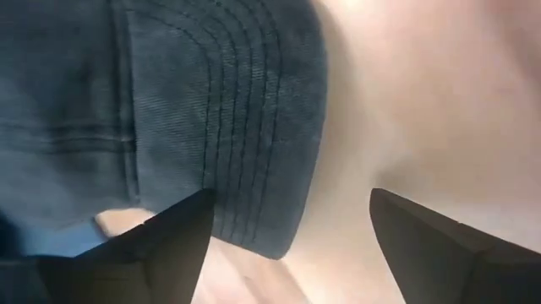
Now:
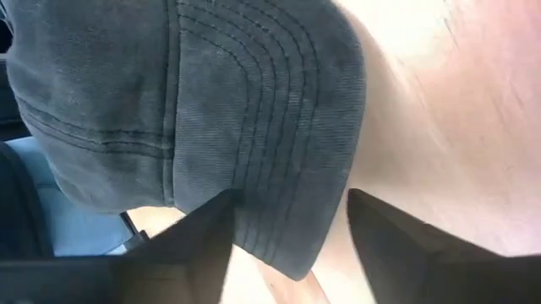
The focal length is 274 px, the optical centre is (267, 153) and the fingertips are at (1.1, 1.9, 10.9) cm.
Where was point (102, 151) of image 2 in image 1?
[52, 152]
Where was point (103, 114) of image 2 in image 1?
[49, 109]
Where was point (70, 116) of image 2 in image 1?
[8, 116]
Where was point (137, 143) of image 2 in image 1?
[92, 139]
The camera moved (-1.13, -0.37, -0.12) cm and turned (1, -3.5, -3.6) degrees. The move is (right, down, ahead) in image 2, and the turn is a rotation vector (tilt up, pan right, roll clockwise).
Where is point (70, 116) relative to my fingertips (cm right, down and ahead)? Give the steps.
In image 1: (8, 116)
Lens distortion: small
With the camera's turn undone = (8, 116) rotated by (-1, 3.5, 3.6) degrees = (41, 108)
Disparity in x = 41 − 70 = -29 px
Pixels from centre = 41 − 267 = -226 px
Depth = (focal length × move right − pixels from centre × move ahead) / disparity = (274 × (-1.13) − (-226) × (-0.12)) / (-29) = (-309.62 − 27.12) / (-29) = -336.74 / (-29) = 11.6 cm
Right of the camera ≈ -8.5 cm
Down from the camera ≈ -1.6 cm
Offset = (right, down, depth) − fingertips = (-8.5, -1.6, 11.6) − (1.1, 1.9, 10.9) = (-9.6, -3.5, 0.7) cm
Between the fingers? no
